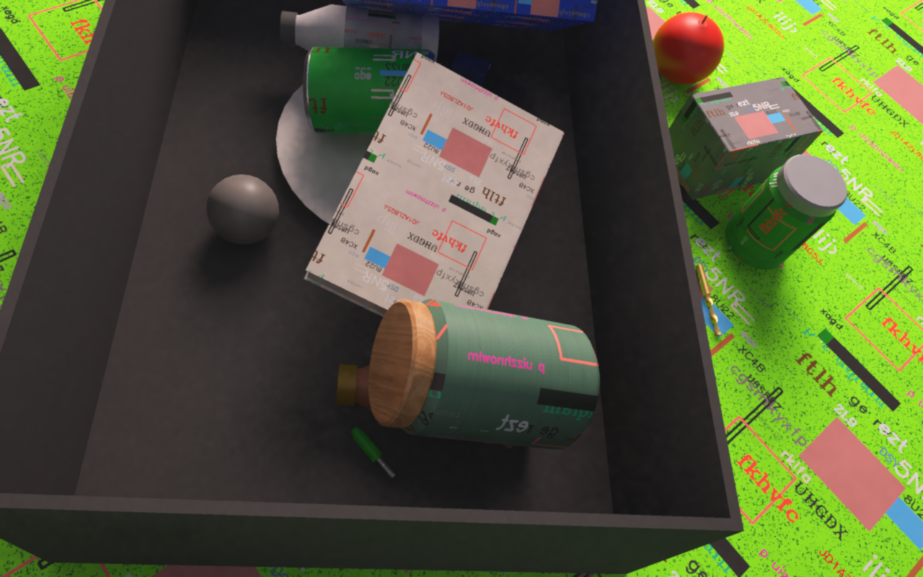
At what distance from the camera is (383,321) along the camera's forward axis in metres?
0.467

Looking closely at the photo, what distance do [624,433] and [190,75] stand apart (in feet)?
1.672

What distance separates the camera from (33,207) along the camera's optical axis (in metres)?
0.596

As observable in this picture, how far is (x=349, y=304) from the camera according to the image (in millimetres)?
603

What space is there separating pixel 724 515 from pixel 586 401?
101 mm

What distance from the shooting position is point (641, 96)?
573 mm

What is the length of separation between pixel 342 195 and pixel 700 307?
1.078 feet

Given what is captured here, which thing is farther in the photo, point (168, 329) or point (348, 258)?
point (168, 329)

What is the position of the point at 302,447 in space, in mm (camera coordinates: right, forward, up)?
(-118, 540, -118)

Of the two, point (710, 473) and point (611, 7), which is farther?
point (611, 7)

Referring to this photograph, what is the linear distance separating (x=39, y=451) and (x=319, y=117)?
0.336 m

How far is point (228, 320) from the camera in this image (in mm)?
577

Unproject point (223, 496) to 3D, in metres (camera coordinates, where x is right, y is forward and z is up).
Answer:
(-0.168, 0.513, -0.147)

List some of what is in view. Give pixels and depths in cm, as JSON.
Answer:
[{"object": "jar", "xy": [786, 211], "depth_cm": 63.1}, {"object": "box", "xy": [739, 135], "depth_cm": 67.8}]

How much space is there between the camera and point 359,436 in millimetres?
542

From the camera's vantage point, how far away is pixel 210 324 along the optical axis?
57.3 centimetres

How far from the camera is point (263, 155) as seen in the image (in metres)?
0.659

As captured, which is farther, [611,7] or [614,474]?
[611,7]
